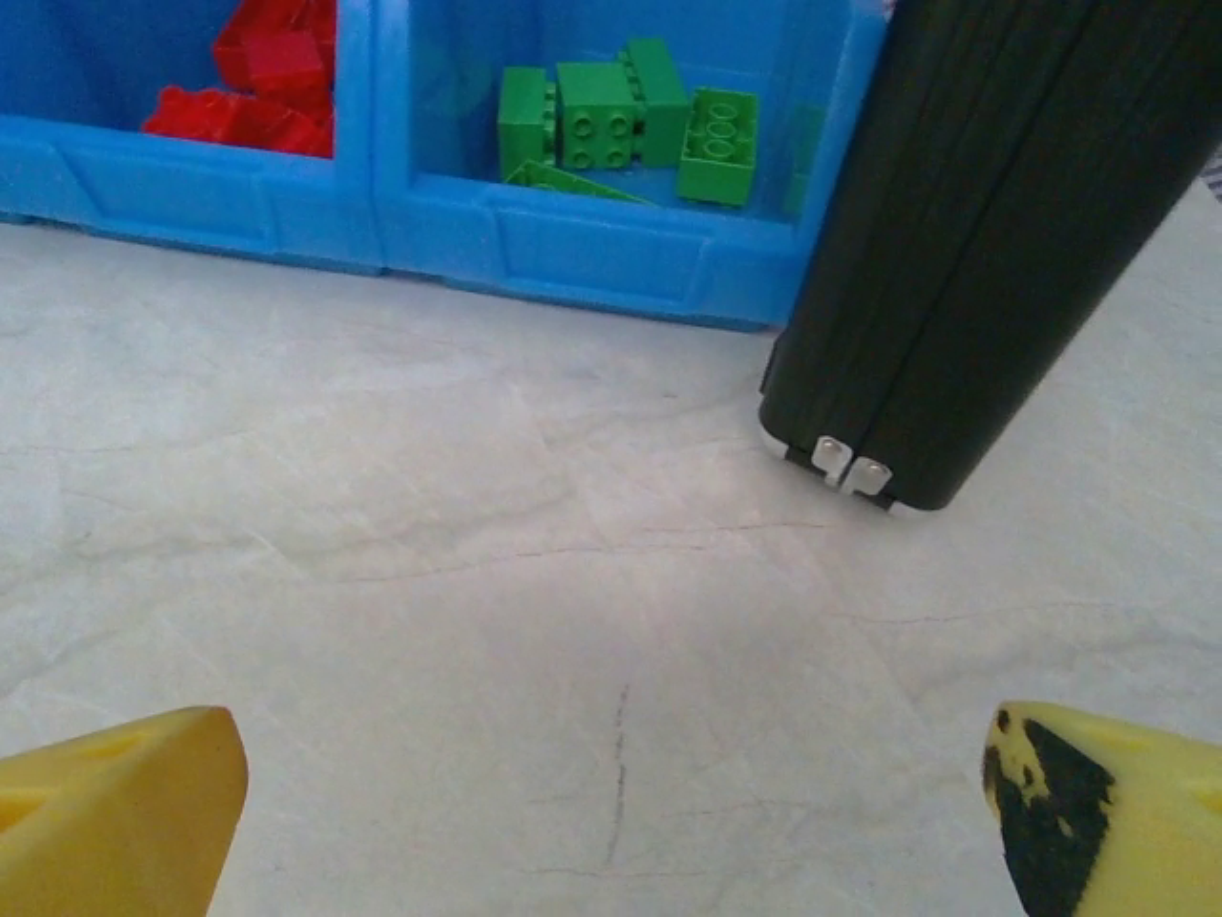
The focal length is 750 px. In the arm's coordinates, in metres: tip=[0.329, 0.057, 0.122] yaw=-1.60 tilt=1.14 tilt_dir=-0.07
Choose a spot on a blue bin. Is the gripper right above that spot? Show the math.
Blue bin: pixel (86, 65)
Going straight down, the gripper lands at: (580, 895)
Gap right in the picture ≈ -0.235 m
Gap up in the picture ≈ 0.329 m
Picture right, in the arm's axes = (cos(yaw), sin(yaw)) = (cos(-1.60), sin(-1.60)) = (-0.029, -1.000)
Picture up, in the arm's axes = (-sin(yaw), cos(yaw)) = (1.000, -0.029)
Move = gap right * picture right + gap up * picture up = -0.235 * (-0.029, -1.000) + 0.329 * (1.000, -0.029) = (0.336, 0.225) m
Goal = tip + move = (0.329, 0.057) + (0.336, 0.225) = (0.665, 0.282) m
Distance to move = sqrt(0.336^2 + 0.225^2) = 0.404 m
Lined up (within 0.02 m)? 0.404 >= 0.02, so no
